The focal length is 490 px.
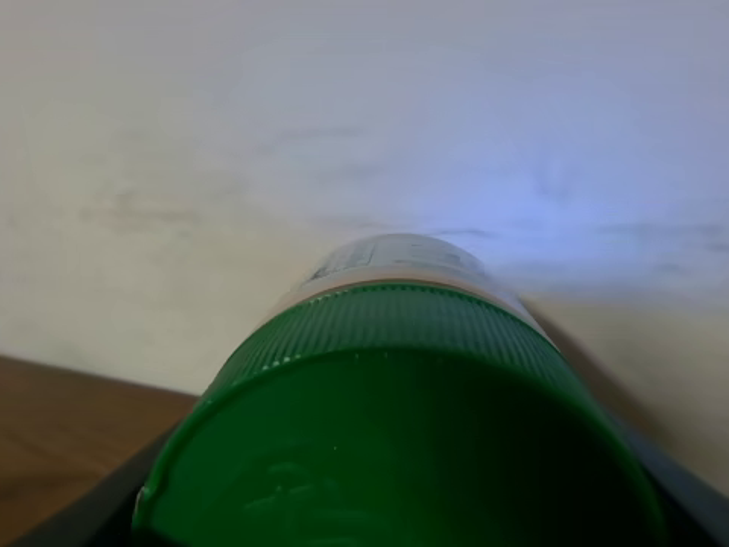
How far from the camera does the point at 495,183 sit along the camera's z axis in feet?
0.627

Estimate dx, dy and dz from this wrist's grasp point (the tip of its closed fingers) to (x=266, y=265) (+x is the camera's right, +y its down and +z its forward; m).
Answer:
(-0.054, -0.039, 0.163)

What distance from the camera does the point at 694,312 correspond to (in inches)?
7.39

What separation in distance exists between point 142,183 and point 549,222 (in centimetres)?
20.5

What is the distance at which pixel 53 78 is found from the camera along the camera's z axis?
251 millimetres

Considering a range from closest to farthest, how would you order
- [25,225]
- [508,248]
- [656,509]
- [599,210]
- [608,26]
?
[656,509], [608,26], [599,210], [508,248], [25,225]

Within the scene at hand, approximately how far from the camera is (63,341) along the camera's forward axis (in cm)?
38.4

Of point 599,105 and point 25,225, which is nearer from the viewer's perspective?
point 599,105

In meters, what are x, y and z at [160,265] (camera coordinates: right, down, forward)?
(-0.118, -0.005, 0.291)

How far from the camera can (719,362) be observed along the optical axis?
196mm

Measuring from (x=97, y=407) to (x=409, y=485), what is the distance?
1.224 feet

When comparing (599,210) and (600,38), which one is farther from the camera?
(599,210)

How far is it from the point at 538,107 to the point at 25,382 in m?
0.435

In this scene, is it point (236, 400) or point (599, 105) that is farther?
point (599, 105)

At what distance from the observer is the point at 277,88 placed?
0.677 ft

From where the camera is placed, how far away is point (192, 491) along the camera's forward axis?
0.063 meters

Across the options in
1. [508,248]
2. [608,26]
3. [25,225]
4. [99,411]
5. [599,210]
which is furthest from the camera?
[99,411]

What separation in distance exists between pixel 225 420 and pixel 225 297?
0.754ft

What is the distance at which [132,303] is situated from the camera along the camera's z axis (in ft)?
1.058

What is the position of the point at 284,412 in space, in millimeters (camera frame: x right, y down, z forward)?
(-10, 17, 61)

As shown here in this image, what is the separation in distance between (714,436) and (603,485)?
0.689 ft

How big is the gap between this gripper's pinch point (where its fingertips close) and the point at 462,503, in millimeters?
37

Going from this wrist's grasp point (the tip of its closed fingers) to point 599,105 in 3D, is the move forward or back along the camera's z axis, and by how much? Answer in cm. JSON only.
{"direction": "forward", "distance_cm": 7.0}

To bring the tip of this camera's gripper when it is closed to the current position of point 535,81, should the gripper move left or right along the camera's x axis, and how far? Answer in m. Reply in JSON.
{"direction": "right", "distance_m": 0.056}

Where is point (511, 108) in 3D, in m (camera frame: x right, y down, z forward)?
(0.053, -0.060, 0.176)

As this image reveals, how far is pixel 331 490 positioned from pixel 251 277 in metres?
0.215

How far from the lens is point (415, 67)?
181mm
